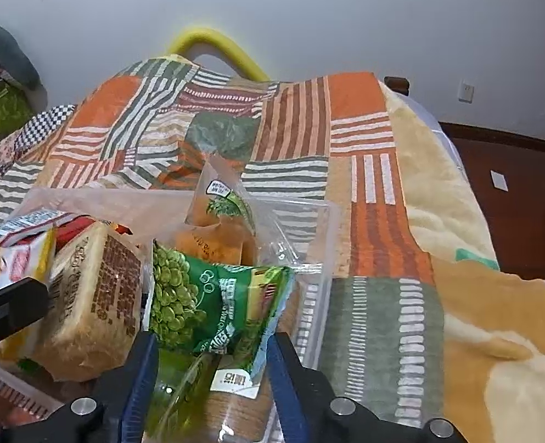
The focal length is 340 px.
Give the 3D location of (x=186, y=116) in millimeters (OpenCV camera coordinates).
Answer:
(-139, -181, 544)

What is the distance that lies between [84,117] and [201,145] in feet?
1.041

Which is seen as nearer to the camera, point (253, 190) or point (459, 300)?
point (459, 300)

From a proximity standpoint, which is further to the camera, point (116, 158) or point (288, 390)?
point (116, 158)

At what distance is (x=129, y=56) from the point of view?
4.448 feet

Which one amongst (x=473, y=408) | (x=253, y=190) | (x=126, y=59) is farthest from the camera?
(x=126, y=59)

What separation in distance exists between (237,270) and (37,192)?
0.209m

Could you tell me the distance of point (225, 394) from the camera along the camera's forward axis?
0.149 m

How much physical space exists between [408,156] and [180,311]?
0.409 metres

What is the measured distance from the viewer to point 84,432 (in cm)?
5.8

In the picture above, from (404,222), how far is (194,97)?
1.678 ft

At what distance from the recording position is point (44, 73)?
1.338 metres

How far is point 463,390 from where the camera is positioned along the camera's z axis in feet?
0.542

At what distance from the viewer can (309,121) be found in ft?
1.851

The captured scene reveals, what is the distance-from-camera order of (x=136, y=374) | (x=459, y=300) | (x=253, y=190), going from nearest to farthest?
(x=136, y=374), (x=459, y=300), (x=253, y=190)

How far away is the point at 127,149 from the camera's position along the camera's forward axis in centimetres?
52.0

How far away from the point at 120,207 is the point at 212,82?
1.962ft

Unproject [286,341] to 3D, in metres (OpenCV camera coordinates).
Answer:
(0.006, 0.040, 0.111)

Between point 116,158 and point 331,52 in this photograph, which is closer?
point 116,158

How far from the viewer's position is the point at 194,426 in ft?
0.456

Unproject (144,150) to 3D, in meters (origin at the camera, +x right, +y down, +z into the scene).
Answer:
(-0.200, -0.118, 0.506)

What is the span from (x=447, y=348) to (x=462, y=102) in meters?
1.710

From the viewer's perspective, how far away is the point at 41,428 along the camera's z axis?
56 millimetres
